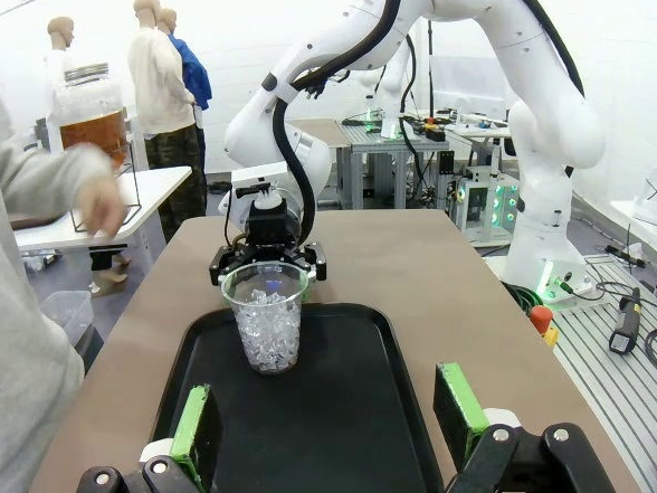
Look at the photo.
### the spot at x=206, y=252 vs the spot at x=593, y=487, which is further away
spot at x=206, y=252

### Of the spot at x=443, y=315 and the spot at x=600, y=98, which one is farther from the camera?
spot at x=600, y=98

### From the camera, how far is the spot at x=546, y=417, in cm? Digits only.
36

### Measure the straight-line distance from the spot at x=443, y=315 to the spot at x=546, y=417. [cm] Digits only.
21

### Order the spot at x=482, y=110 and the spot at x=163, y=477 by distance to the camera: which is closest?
spot at x=163, y=477

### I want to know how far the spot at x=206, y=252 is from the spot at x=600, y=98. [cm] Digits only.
307

